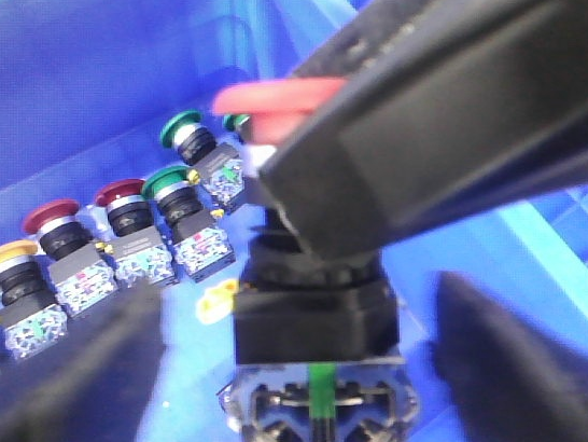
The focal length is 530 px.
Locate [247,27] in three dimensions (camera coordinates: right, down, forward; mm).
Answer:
(-33, -136, 366)

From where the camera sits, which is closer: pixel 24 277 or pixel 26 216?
pixel 24 277

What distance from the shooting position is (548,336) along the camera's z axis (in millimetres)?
88

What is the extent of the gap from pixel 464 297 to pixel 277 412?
44mm

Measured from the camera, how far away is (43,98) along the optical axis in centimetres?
33.6

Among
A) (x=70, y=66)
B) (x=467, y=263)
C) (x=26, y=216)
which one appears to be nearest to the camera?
(x=467, y=263)

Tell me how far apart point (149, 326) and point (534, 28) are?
0.089 meters

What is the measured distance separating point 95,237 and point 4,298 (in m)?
0.064

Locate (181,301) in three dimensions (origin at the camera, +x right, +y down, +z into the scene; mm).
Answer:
(-78, 55, 370)

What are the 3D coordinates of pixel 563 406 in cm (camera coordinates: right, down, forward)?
(3.4, 2.3, 6.9)

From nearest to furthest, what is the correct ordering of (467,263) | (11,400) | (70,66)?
(11,400)
(467,263)
(70,66)

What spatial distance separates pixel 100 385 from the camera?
3.49 inches

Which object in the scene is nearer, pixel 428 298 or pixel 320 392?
pixel 320 392

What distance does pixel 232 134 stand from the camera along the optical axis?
1.332 ft

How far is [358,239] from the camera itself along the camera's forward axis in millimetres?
94

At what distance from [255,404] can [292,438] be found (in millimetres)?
10

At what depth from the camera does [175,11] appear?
337mm

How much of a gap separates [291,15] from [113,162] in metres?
0.186

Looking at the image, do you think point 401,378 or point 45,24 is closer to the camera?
point 401,378

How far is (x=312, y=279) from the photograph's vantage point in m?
0.102

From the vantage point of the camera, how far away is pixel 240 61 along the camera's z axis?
15.94 inches

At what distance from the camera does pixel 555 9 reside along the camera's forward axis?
0.246 ft
